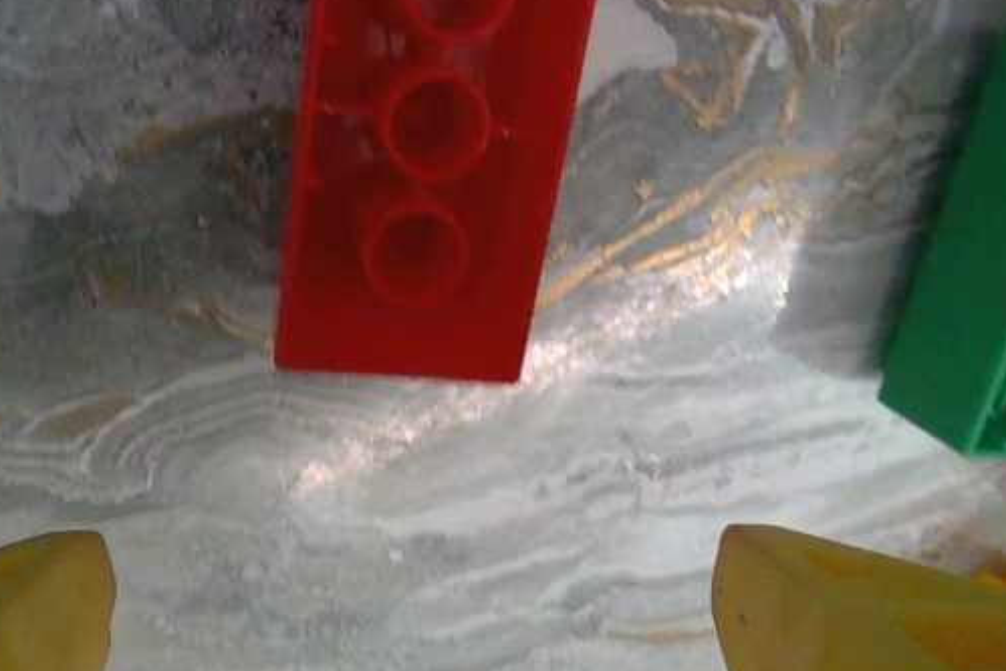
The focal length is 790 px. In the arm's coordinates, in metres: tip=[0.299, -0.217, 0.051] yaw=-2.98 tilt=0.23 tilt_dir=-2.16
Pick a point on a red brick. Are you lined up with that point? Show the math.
Red brick: pixel (446, 85)
Spot straight below the gripper: (373, 432)
Gap right in the picture ≈ 0.007 m
Gap up in the picture ≈ 0.055 m
Picture right, in the arm's axes = (cos(yaw), sin(yaw)) = (cos(-2.98), sin(-2.98)) = (-0.987, -0.161)
Picture up, in the arm's axes = (-sin(yaw), cos(yaw)) = (0.161, -0.987)
Move = gap right * picture right + gap up * picture up = 0.007 * (-0.987, -0.161) + 0.055 * (0.161, -0.987) = (0.002, -0.055) m
Goal = tip + move = (0.299, -0.217) + (0.002, -0.055) = (0.301, -0.272) m
Length of the move = sqrt(0.002^2 + (-0.055)^2) = 0.055 m
Lined up (within 0.02 m)? 0.055 >= 0.02, so no
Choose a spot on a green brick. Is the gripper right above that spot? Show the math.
Green brick: pixel (976, 297)
Spot straight below the gripper: (373, 432)
Gap right in the picture ≈ 0.091 m
Gap up in the picture ≈ 0.023 m
Picture right, in the arm's axes = (cos(yaw), sin(yaw)) = (cos(-2.98), sin(-2.98)) = (-0.987, -0.161)
Picture up, in the arm's axes = (-sin(yaw), cos(yaw)) = (0.161, -0.987)
Move = gap right * picture right + gap up * picture up = 0.091 * (-0.987, -0.161) + 0.023 * (0.161, -0.987) = (-0.086, -0.037) m
Goal = tip + move = (0.299, -0.217) + (-0.086, -0.037) = (0.213, -0.254) m
Length of the move = sqrt((-0.086)^2 + (-0.037)^2) = 0.094 m
Lined up (within 0.02 m)? 0.094 >= 0.02, so no
